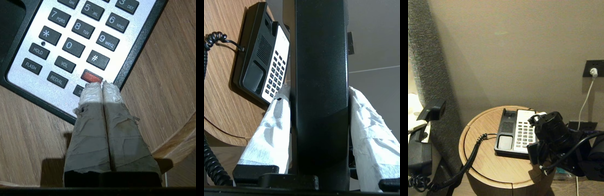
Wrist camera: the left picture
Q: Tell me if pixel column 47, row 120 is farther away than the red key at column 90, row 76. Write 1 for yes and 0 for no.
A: 1
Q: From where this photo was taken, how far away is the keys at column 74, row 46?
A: 129 millimetres
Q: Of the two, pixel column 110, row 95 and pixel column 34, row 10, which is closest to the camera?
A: pixel column 110, row 95
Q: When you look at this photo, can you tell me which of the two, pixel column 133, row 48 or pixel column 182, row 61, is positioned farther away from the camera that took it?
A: pixel column 182, row 61
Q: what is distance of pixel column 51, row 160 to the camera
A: 150 millimetres
